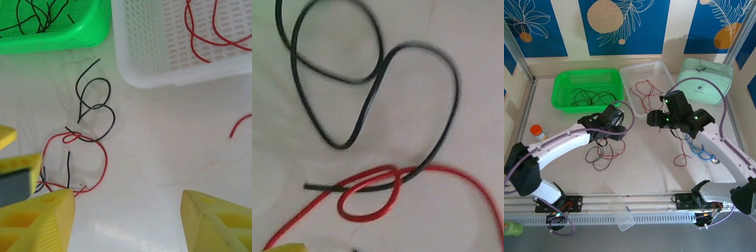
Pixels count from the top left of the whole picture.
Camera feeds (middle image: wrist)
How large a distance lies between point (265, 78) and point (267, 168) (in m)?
0.051

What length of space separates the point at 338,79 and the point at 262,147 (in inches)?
2.24

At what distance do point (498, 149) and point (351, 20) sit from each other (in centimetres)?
11.1

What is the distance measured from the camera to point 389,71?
0.229m

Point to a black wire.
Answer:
[456, 89]

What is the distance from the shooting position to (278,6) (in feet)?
0.768

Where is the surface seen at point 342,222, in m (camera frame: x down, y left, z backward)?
(0.053, 0.019, -0.224)

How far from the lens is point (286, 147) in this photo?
9.06 inches

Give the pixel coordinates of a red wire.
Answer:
[502,227]

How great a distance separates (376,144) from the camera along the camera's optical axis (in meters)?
0.226

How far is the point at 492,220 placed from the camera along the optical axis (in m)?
0.217

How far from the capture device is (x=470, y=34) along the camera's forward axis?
0.744 feet

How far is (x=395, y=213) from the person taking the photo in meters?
0.222

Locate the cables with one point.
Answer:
(388, 174)

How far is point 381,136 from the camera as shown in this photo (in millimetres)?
226

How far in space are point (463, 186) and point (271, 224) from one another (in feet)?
0.352

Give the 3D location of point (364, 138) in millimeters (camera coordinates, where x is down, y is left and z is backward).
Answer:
(7, 7, -227)
